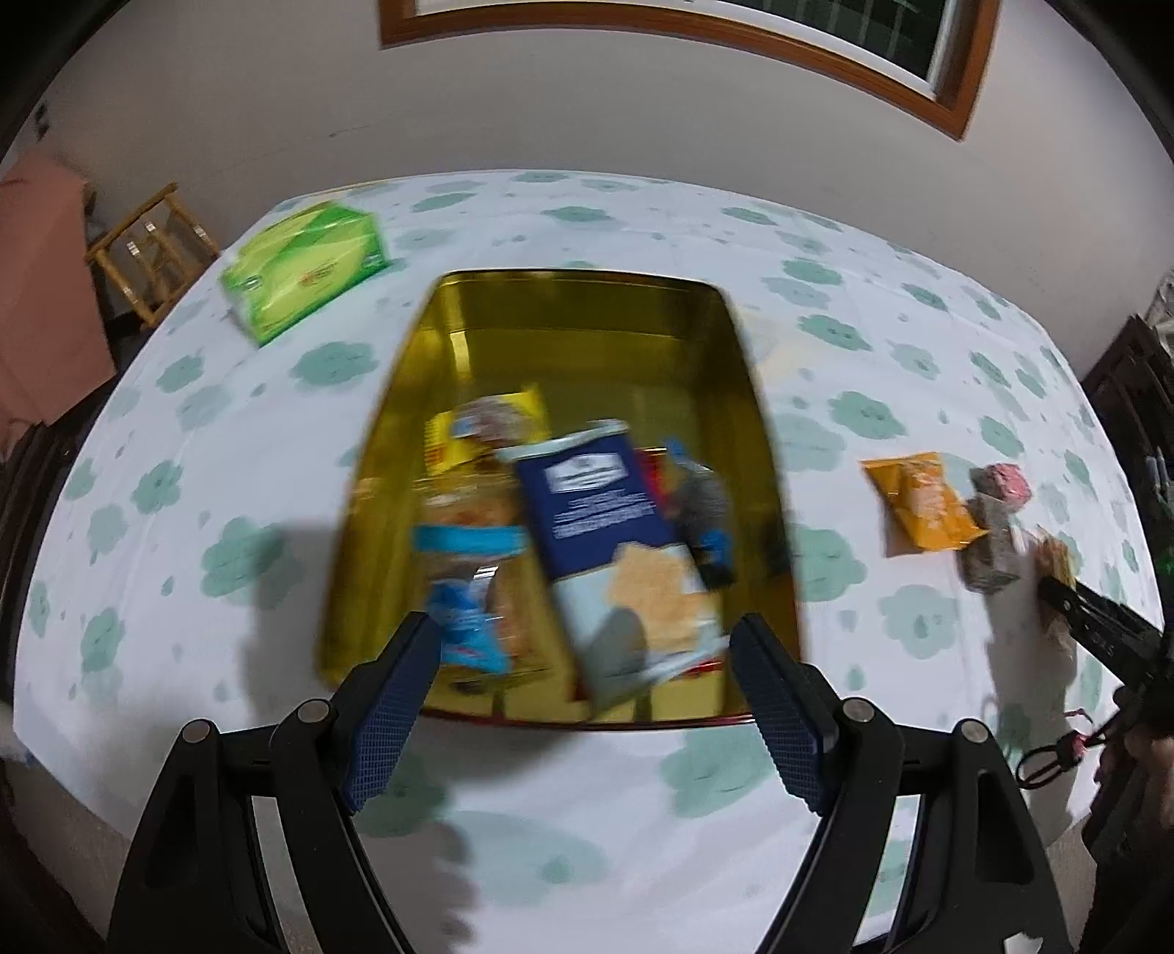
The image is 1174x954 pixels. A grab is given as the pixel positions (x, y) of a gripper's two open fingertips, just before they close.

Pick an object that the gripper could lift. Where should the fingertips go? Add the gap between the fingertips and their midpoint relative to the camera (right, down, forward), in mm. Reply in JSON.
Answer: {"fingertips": [[586, 759], [588, 696]], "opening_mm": 25, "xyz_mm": [1, 87, 155]}

